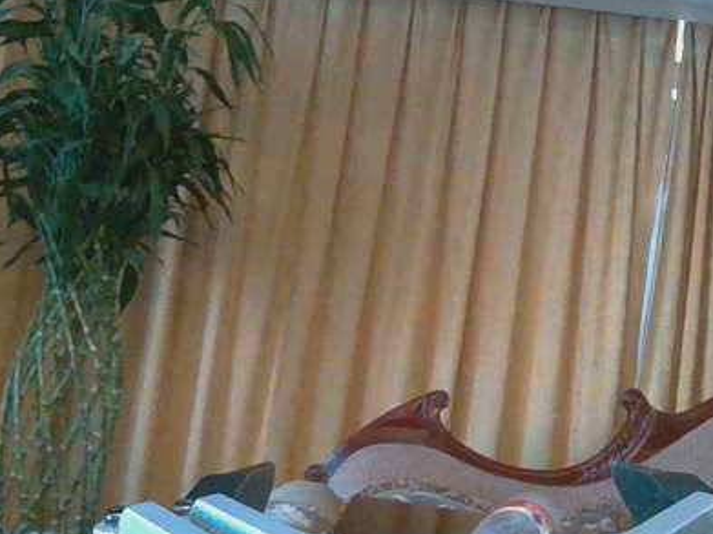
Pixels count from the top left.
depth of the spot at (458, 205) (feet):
8.6
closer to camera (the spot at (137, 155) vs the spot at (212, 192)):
spot at (137, 155)
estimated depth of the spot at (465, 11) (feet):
8.9
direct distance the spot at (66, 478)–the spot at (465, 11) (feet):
6.9
